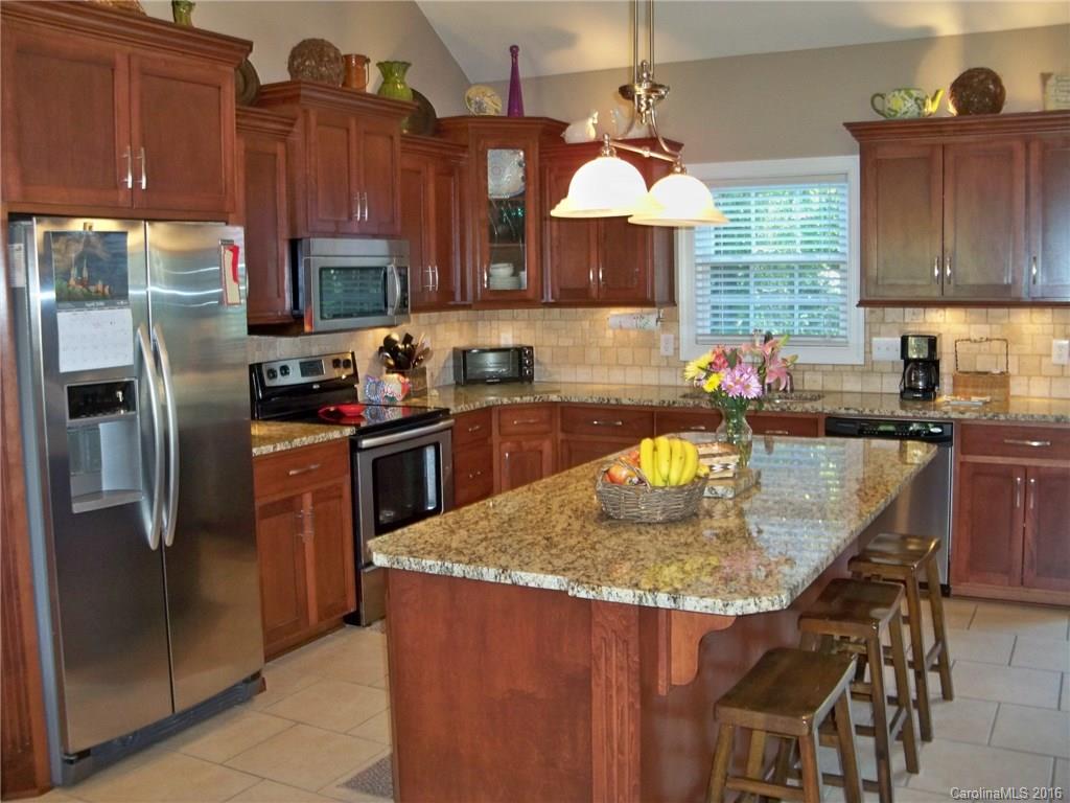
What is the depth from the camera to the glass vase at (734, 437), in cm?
357.8
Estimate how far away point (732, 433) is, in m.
3.52
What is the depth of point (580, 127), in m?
6.18
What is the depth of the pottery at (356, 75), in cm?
541.9
